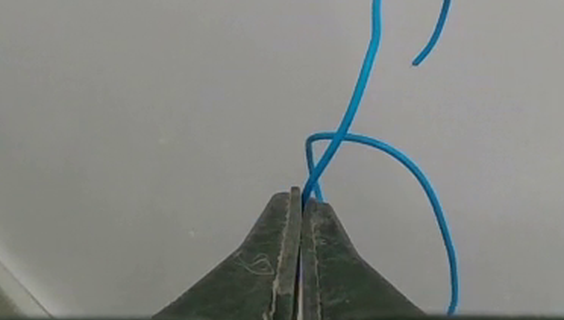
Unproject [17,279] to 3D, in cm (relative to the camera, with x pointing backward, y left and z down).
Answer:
(-79.0, 31.0, 14.1)

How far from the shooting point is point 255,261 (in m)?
0.104

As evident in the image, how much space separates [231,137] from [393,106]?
0.505ft

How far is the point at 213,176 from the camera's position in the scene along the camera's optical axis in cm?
58.1

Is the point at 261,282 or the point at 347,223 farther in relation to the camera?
the point at 347,223

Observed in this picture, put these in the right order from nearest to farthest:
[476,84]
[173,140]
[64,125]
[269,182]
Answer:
[476,84], [269,182], [173,140], [64,125]

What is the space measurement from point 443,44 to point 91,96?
358mm

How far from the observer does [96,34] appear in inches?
24.29

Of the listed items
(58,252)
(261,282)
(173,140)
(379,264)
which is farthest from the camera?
(58,252)

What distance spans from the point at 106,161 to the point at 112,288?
14.2 cm

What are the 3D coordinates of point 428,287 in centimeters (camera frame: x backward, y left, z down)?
(-48.9, -11.0, 9.5)

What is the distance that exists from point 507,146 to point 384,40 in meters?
0.112

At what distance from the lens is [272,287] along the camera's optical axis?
0.093 meters

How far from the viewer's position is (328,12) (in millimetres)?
478

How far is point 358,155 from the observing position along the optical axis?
1.620ft

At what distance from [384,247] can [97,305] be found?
365 mm

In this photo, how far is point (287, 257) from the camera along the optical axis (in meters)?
0.106

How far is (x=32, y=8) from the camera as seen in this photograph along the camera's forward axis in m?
0.657

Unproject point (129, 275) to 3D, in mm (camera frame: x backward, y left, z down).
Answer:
(-679, 154, 117)

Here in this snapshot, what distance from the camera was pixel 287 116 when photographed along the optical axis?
0.522 metres

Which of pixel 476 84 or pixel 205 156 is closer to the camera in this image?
pixel 476 84

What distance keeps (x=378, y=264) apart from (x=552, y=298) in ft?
0.428

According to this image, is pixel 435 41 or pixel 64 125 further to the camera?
pixel 64 125
